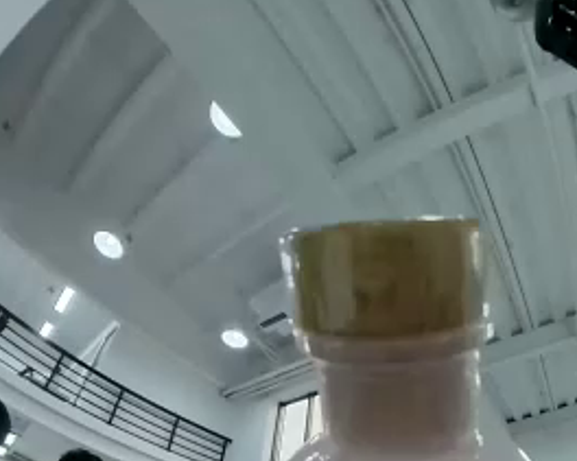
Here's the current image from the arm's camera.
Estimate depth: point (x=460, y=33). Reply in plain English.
From the viewpoint of this photo, point (x=460, y=33) is 132.2 centimeters away.
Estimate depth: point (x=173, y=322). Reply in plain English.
From the viewpoint of this photo, point (x=173, y=322) is 692.0 centimeters away.
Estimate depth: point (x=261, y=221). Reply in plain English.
From the viewpoint of this photo, point (x=261, y=221) is 598.3 centimeters away.
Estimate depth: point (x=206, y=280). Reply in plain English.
From the viewpoint of this photo, point (x=206, y=280) is 680.6 centimeters away.
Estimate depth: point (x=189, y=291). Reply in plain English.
From the viewpoint of this photo, point (x=189, y=291) is 701.7 centimeters away.
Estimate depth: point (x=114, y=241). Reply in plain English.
From the viewpoint of this photo, point (x=114, y=241) is 553.3 centimeters away.
